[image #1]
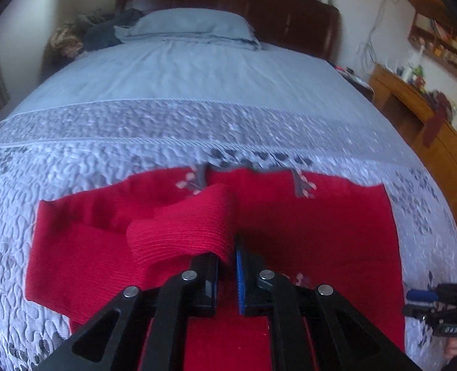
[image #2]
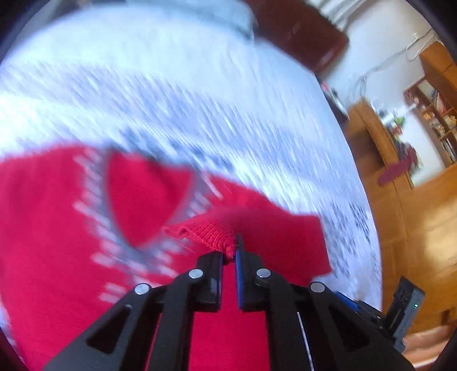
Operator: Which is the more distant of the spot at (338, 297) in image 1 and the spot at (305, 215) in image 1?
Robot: I think the spot at (305, 215) in image 1.
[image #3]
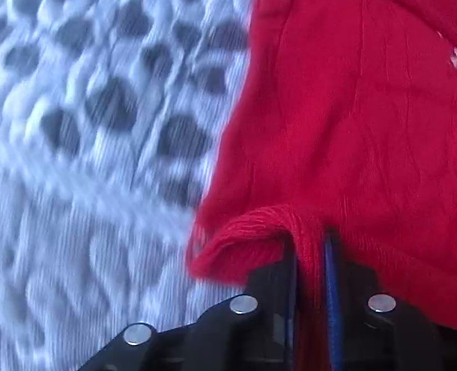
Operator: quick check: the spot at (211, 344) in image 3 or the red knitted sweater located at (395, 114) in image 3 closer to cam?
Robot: Should be the spot at (211, 344) in image 3.
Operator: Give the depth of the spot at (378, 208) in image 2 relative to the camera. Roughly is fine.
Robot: That's 116 centimeters.
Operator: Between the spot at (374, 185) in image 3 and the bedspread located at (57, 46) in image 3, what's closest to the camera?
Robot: The bedspread located at (57, 46) in image 3 is in front.
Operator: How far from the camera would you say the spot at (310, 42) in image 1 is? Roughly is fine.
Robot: 113 centimeters from the camera.
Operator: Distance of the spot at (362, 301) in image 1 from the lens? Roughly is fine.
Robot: Roughly 17 centimeters.
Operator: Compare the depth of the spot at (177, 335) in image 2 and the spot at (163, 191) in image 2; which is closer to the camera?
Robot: the spot at (177, 335) in image 2
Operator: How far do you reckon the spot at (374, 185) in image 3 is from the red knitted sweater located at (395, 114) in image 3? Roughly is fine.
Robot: 6 centimeters
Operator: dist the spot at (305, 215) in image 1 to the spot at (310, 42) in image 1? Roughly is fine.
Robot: They're about 161 centimeters apart.
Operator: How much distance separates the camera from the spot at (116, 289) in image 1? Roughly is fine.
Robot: The spot at (116, 289) in image 1 sits about 15 centimeters away.
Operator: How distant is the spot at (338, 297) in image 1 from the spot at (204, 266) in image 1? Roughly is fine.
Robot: That's roughly 6 centimeters.
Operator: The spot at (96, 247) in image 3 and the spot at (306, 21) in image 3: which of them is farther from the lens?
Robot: That would be the spot at (306, 21) in image 3.
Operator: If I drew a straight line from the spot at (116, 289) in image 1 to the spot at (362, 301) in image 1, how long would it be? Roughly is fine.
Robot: Best guess: 30 centimeters.
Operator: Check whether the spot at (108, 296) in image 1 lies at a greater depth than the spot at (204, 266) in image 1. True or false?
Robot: True
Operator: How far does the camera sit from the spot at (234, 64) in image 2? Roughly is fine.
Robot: Estimated at 45 centimeters.
